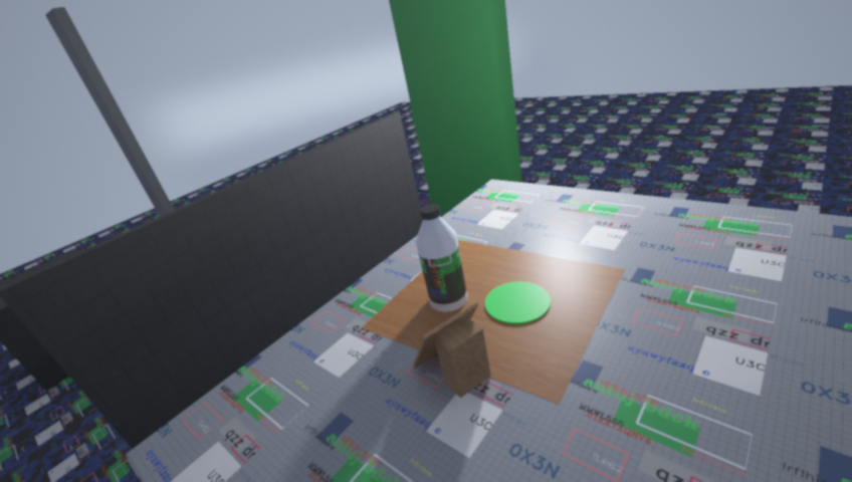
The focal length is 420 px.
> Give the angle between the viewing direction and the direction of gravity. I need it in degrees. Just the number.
61
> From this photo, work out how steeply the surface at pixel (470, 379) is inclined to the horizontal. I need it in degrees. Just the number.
90
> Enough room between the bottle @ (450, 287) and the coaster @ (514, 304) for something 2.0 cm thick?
yes
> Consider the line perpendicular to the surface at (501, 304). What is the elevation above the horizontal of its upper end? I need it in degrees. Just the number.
90
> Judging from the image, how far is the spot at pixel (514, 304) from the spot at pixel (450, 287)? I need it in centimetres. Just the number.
10.6
